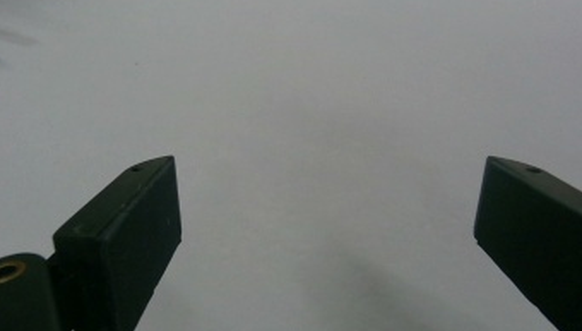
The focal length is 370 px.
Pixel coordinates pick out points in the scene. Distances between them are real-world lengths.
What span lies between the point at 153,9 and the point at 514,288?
0.832 feet

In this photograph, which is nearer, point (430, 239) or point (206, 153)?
point (430, 239)

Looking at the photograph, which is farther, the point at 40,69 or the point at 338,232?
the point at 40,69

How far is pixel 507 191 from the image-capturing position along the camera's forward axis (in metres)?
0.086

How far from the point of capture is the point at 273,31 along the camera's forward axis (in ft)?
0.736

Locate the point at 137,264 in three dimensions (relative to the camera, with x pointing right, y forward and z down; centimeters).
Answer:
(-3.1, 7.5, 2.0)

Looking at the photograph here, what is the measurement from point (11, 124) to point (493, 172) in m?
0.221

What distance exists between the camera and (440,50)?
0.207 meters

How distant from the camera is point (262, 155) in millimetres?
172

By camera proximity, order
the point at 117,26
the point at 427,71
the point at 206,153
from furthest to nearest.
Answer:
the point at 117,26 > the point at 427,71 > the point at 206,153

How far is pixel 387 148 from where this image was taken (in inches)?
6.71

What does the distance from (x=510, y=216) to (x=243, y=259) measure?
9.4 centimetres

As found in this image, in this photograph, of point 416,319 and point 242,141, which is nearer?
point 416,319

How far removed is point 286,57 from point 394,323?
146 millimetres

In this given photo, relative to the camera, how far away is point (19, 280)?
6.1 cm

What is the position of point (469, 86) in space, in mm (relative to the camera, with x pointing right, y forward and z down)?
(92, 190, -41)

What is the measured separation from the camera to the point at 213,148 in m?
0.176

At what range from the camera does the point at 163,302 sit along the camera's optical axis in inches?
5.37

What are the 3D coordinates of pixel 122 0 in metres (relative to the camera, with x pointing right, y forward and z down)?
(-0.117, 0.254, -0.114)

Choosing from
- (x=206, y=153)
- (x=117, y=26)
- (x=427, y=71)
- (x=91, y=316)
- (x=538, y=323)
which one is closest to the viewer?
(x=91, y=316)

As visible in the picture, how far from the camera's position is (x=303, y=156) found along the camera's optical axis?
170 millimetres

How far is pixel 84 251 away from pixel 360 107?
0.147 metres

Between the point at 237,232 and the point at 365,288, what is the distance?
54mm
